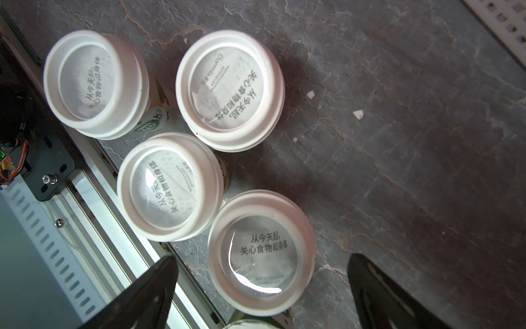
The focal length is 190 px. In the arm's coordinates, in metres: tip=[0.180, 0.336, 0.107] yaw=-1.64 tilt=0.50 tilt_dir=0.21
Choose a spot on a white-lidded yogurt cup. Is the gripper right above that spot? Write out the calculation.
White-lidded yogurt cup: pixel (261, 250)
Where the gripper would land: (265, 248)
Offset right in the image: about -0.003 m
Offset up in the image: about -0.002 m
Image right, in the arm's axes = (cos(yaw), sin(yaw)) = (cos(-1.64), sin(-1.64)) = (-0.069, -0.998)
Image up, in the arm's axes = (-sin(yaw), cos(yaw)) = (0.998, -0.069)
Move = offset right * image right + offset up * image up = -0.003 * (-0.069, -0.998) + (-0.002) * (0.998, -0.069) = (-0.002, 0.003) m
Goal = tip + move = (0.180, 0.336) + (-0.002, 0.003) = (0.178, 0.339) m
Length of the move = sqrt((-0.002)^2 + 0.003^2) = 0.004 m
Lined up (within 0.02 m)? 0.004 < 0.02, so yes
